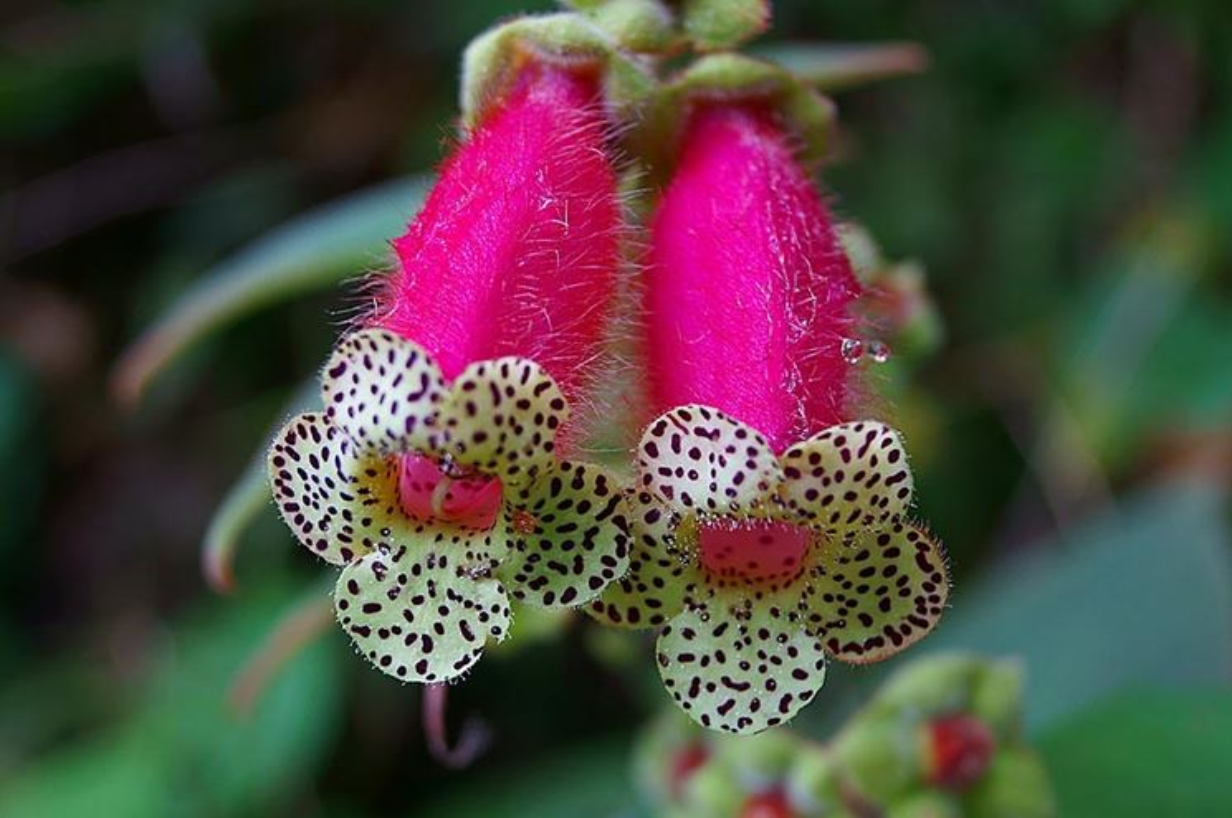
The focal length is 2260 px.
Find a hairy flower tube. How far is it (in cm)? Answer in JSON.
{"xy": [761, 445], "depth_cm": 12.7}
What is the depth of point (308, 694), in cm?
24.4
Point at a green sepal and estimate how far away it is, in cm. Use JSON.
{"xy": [736, 88], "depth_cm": 15.8}
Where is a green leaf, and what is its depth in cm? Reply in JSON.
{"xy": [273, 273], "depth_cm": 18.7}
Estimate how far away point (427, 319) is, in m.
0.136
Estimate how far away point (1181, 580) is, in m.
0.224
